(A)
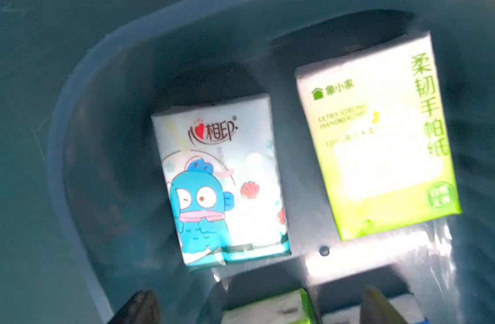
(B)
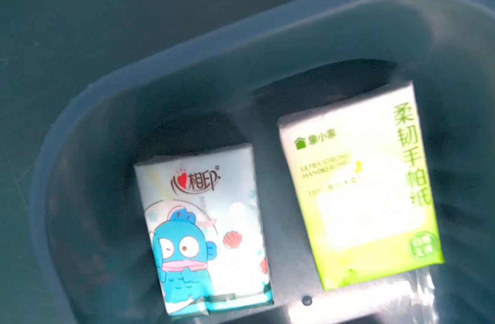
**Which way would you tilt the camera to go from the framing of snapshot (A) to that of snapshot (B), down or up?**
up

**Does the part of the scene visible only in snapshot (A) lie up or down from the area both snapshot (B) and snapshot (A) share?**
down

